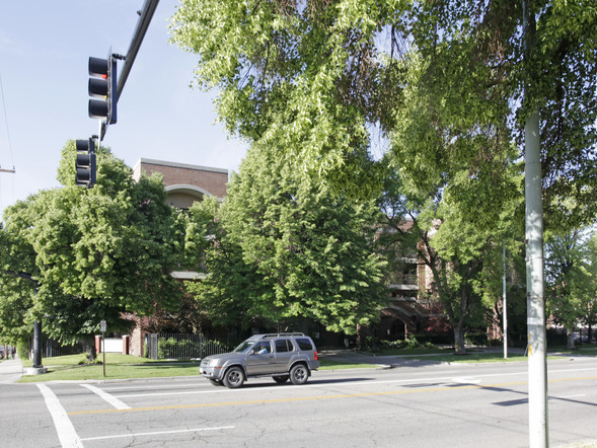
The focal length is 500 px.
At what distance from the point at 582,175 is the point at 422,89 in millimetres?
3074

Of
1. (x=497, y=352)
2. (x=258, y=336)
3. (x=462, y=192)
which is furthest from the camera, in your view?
(x=497, y=352)

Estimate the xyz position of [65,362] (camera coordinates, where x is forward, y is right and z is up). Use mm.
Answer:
(29909, -13934, -8272)

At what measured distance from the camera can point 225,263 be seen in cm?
2869

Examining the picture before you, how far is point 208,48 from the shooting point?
7637 mm

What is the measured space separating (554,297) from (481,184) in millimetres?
33956

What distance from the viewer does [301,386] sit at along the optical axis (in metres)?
17.1

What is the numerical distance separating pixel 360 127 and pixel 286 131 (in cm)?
112

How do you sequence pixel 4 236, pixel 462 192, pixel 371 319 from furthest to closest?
pixel 371 319 → pixel 4 236 → pixel 462 192

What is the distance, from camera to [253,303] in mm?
26998

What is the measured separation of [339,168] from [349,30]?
221 centimetres

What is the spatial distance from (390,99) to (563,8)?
3.58 m

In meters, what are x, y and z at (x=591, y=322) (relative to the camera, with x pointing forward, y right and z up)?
(47.65, 28.24, -9.53)

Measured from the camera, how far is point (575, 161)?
8424 millimetres

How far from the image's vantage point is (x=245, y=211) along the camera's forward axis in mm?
27613

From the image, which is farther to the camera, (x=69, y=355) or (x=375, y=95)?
(x=69, y=355)

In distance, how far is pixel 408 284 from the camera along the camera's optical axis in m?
47.2

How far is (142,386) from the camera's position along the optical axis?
1772 cm

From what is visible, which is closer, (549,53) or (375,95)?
(549,53)

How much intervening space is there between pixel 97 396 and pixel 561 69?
14.2 meters

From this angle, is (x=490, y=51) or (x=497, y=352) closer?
(x=490, y=51)

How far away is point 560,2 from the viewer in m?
5.76

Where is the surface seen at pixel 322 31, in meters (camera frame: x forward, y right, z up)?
(7.52, 0.37, 2.90)
